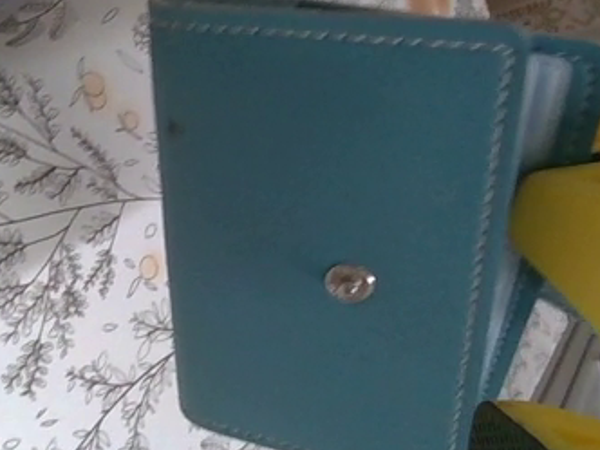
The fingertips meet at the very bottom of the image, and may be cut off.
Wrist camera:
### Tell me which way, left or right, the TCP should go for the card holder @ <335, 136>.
right

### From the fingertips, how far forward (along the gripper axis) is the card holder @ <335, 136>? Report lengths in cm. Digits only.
4.1

